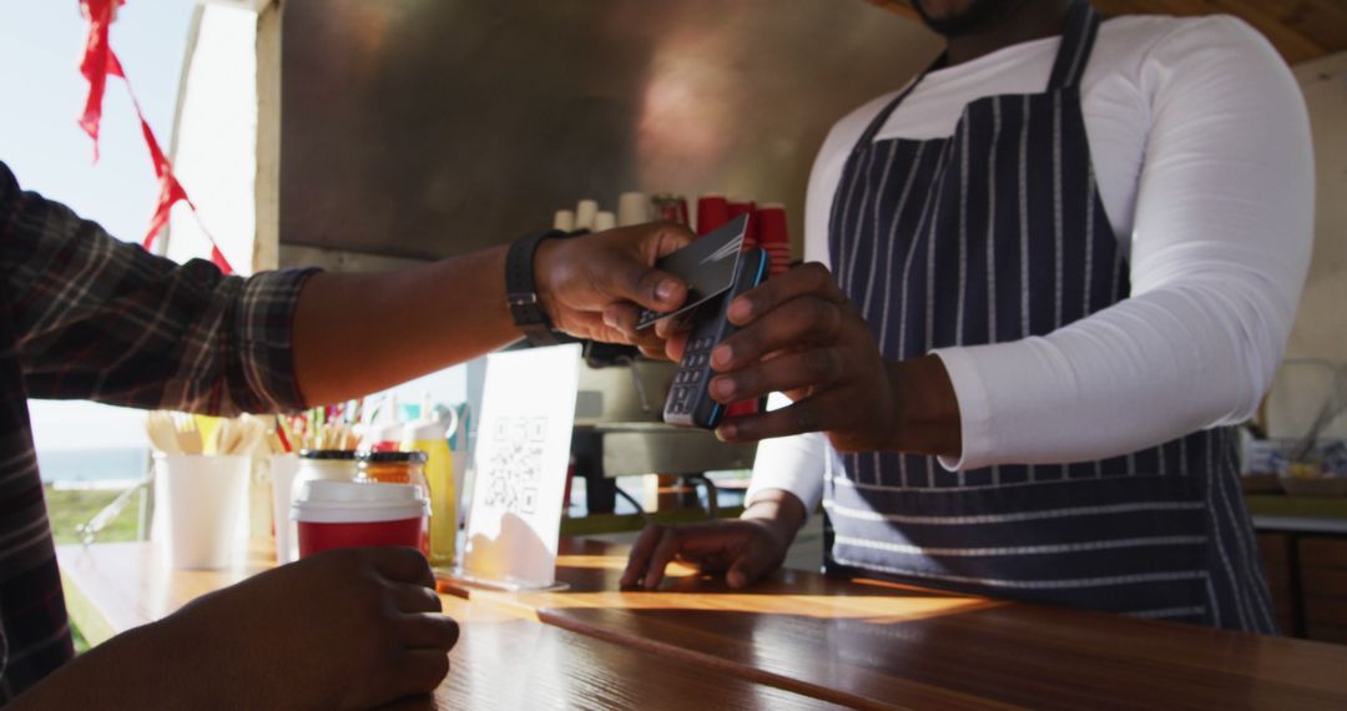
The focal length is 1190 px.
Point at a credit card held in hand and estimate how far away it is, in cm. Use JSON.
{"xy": [704, 268], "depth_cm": 71.3}
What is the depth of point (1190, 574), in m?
0.851
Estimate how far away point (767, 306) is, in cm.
65.0
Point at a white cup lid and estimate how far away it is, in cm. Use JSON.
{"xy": [357, 503], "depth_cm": 73.4}
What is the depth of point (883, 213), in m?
1.039
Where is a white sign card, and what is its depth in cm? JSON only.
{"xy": [520, 467], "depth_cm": 90.8}
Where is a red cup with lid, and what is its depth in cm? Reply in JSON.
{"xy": [358, 517], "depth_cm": 73.4}
